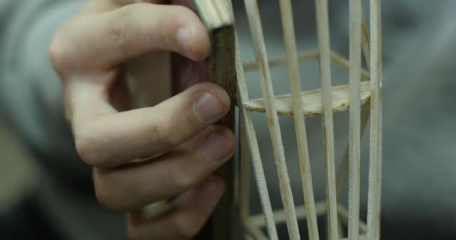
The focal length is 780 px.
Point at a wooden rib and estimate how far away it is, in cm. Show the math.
Location: (313, 101)
Edges: (245, 107), (370, 92)
Size in pixels = sqrt((370 - 245)^2 + (107 - 92)^2) = 126 px
Real size: about 4.6 cm
Distance = focal length * real size / size in pixels = 780 * 4.6 / 126 = 28.5 cm
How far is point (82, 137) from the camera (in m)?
0.320
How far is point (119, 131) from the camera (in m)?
0.310
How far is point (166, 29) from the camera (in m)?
0.284
